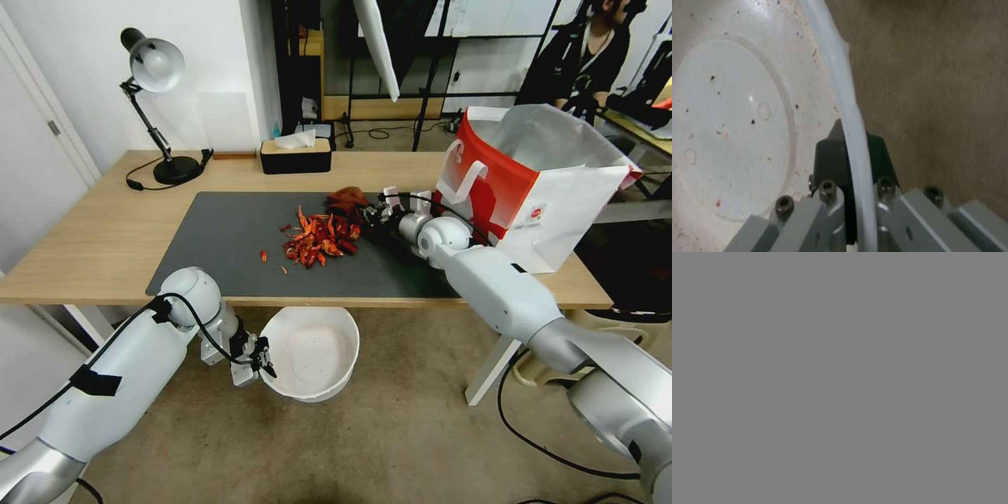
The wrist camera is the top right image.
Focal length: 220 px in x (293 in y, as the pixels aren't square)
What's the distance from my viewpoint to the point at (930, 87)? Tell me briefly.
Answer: 692 mm from the camera.
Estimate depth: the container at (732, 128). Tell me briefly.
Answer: Approximately 179 mm.
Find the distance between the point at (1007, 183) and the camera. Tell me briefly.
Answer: Maybe 644 mm.
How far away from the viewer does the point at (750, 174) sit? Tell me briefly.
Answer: It's 182 mm away.
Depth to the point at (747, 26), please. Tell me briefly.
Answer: About 167 mm from the camera.
